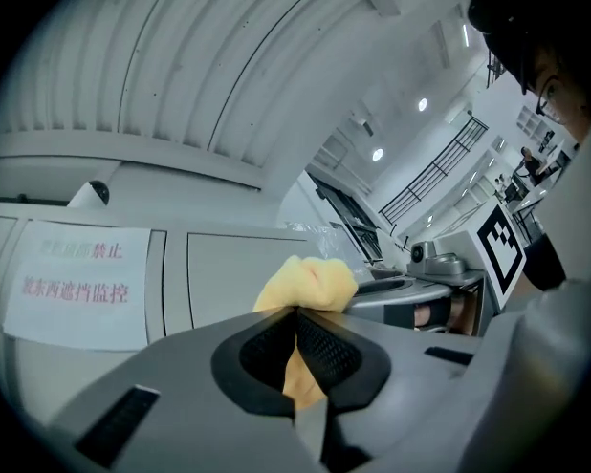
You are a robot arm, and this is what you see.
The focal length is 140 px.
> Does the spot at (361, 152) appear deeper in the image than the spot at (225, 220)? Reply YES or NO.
YES
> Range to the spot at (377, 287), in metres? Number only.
0.14
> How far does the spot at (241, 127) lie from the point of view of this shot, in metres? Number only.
0.93
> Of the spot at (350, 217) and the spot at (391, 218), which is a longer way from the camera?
spot at (391, 218)
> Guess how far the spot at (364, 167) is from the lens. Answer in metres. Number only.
5.00
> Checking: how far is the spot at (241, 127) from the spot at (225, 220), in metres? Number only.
0.76
